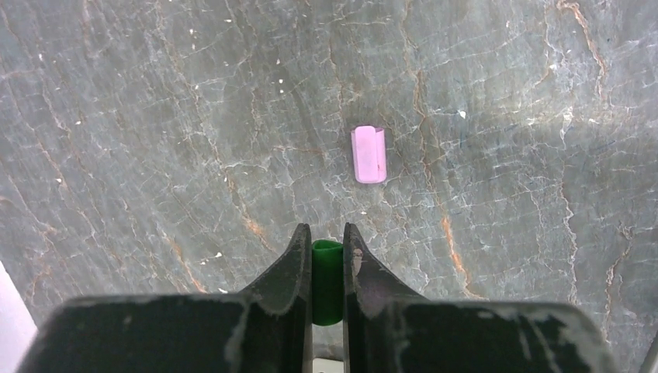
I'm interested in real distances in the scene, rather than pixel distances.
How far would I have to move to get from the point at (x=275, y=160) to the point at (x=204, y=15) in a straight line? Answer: 11.8cm
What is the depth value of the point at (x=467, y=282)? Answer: 28.0cm
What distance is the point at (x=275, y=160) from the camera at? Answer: 27.6cm
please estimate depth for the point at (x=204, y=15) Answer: 24.2cm
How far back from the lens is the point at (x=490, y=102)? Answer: 22.2cm
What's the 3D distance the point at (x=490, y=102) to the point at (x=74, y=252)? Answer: 45.6cm
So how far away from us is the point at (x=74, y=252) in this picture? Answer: 38.5cm
